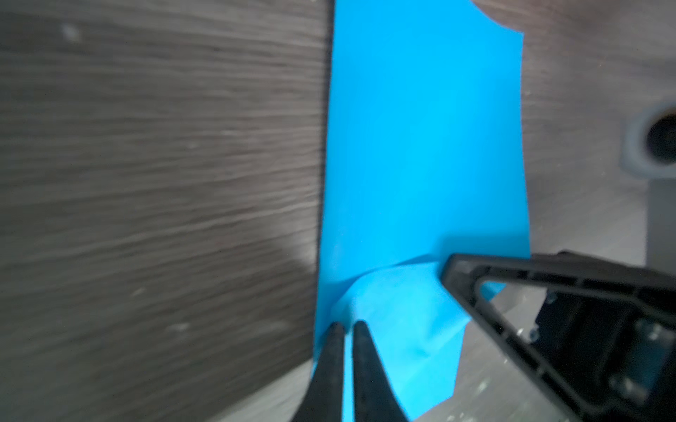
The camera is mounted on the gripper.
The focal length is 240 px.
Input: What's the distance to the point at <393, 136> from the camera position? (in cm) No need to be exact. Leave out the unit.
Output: 9
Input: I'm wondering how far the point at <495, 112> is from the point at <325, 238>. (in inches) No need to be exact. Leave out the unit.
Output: 4
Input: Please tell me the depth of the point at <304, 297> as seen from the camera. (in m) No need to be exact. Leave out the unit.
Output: 0.09
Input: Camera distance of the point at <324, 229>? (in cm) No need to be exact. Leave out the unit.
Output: 8
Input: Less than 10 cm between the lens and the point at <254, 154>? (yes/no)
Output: Yes
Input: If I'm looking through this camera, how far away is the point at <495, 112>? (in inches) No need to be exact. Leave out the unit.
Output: 4
